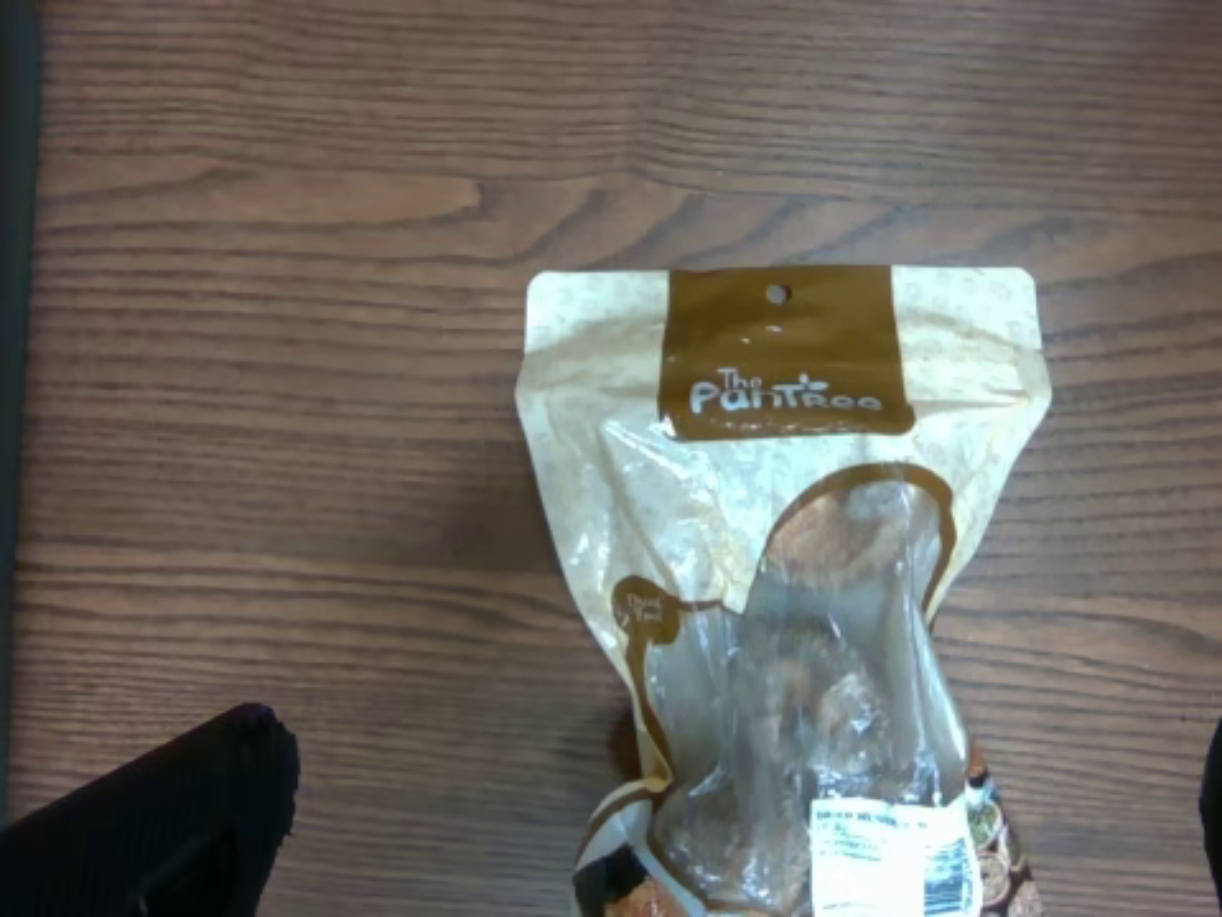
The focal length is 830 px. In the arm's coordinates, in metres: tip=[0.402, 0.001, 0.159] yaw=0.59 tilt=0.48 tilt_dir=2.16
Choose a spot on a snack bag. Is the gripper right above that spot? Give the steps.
Snack bag: pixel (782, 416)
Going straight down, the gripper lands at: (725, 592)
Gap right in the image: about 0.016 m
Gap up in the image: about 0.049 m
Image right, in the arm's axes = (cos(yaw), sin(yaw)) = (cos(0.59), sin(0.59)) = (0.831, 0.556)
Image up, in the arm's axes = (-sin(yaw), cos(yaw)) = (-0.556, 0.831)
Move = gap right * image right + gap up * image up = 0.016 * (0.831, 0.556) + 0.049 * (-0.556, 0.831) = (-0.014, 0.050) m
Goal = tip + move = (0.402, 0.001) + (-0.014, 0.050) = (0.388, 0.051) m
Distance to move = sqrt((-0.014)^2 + 0.050^2) = 0.052 m
Lined up (within 0.02 m)? 0.052 >= 0.02, so no
